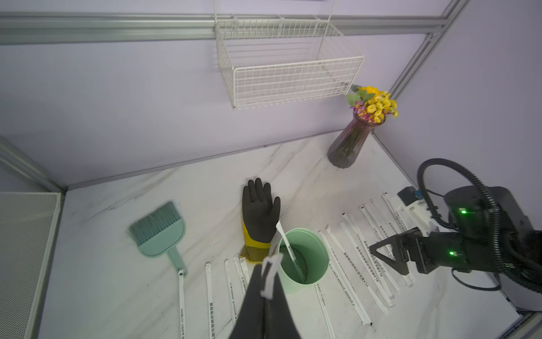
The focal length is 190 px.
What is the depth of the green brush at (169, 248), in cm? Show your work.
Actual size ≈ 18.9 cm
Edge pixels: (149, 214), (185, 276)
Size in the image = √((185 - 149)² + (276 - 214)²) = 72 px
Depth = focal length × actual size / size in the image = 190 × 18.9 / 72 = 49.9 cm
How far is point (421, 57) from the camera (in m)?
0.658
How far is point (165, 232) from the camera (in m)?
0.510
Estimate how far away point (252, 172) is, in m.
0.661
